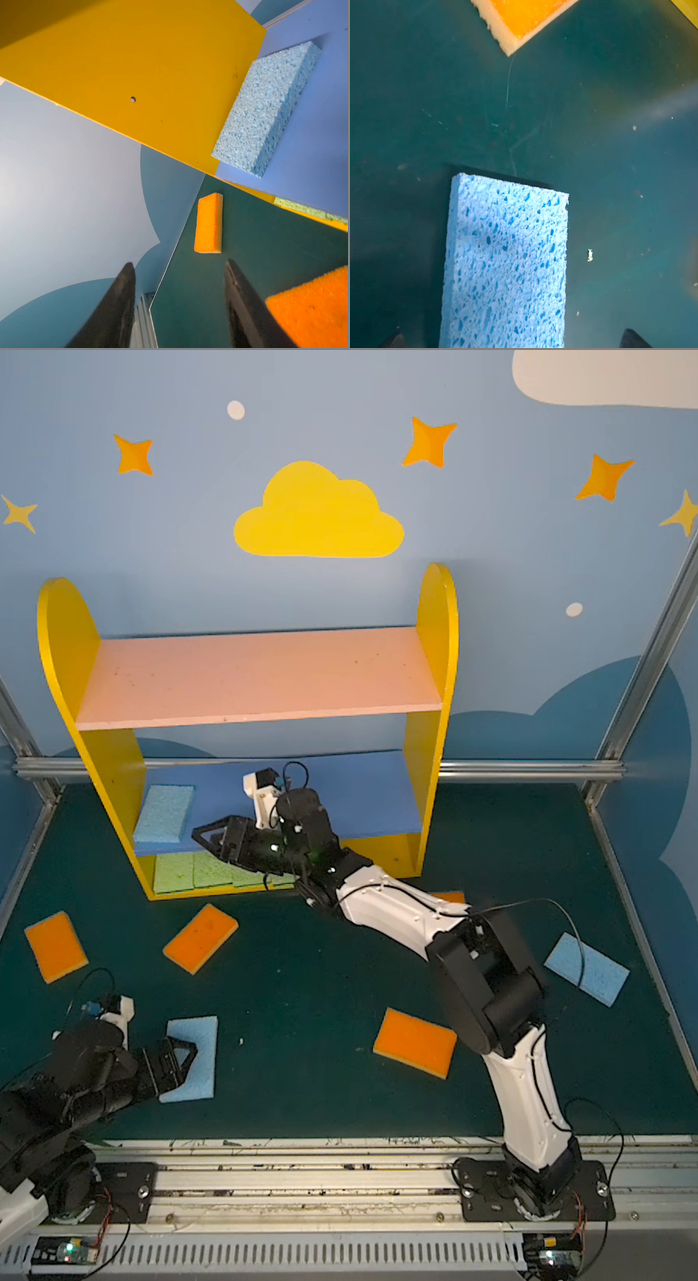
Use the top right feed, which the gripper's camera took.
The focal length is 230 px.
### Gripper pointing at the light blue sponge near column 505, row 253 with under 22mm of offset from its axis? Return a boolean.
True

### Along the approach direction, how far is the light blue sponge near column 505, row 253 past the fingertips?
About 42mm.

